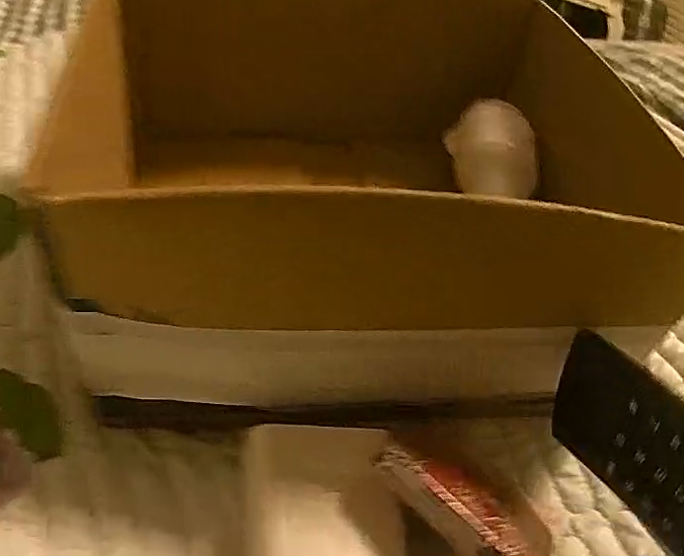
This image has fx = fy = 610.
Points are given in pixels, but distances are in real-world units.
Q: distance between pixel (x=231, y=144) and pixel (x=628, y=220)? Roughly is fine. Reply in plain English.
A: A string stretched from pixel (x=231, y=144) to pixel (x=628, y=220) would measure 9 inches.
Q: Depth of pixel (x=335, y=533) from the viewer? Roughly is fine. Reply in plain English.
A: In this image, the depth of pixel (x=335, y=533) is roughly 7 inches.
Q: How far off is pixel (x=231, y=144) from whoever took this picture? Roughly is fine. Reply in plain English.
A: The distance from the camera to pixel (x=231, y=144) is 13 inches.
